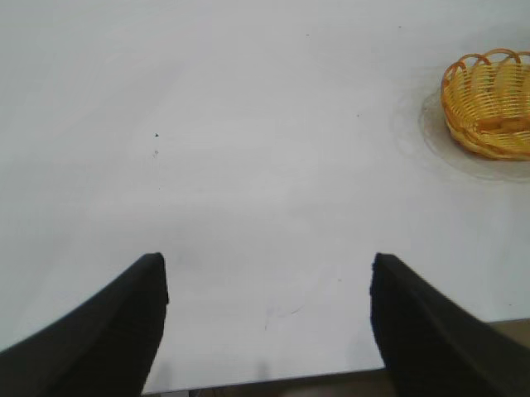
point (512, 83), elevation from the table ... 23 millimeters.
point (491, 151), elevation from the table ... 22 millimeters.
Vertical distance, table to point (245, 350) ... 0 millimeters.
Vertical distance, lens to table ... 323 millimeters.
